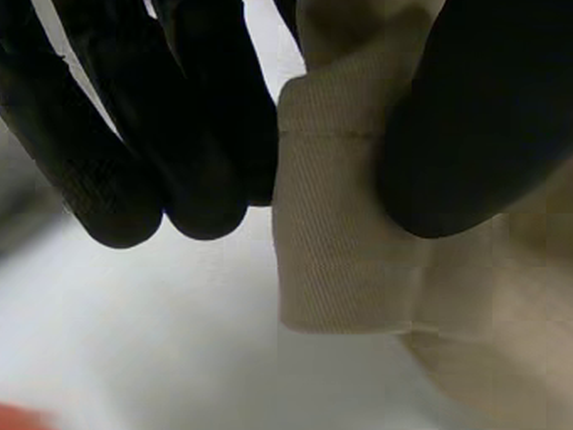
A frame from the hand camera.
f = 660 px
Q1. The surface at 145,392 and the surface at 457,424: which one is nearer to the camera? Use a full sentence.
A1. Comparing the surface at 145,392 with the surface at 457,424, the nearer to the camera is the surface at 457,424.

Q2. How far away does the surface at 21,346 sit from the point where this was shot? In centimeters, please. Use a full sentence.
A2. From where the picture was taken, the surface at 21,346 is about 29.8 centimeters away.

Q3. What's the distance from my viewpoint to the surface at 138,319? In centimeters, please. Use a full sentence.
A3. The surface at 138,319 sits 29.7 centimeters from the camera.

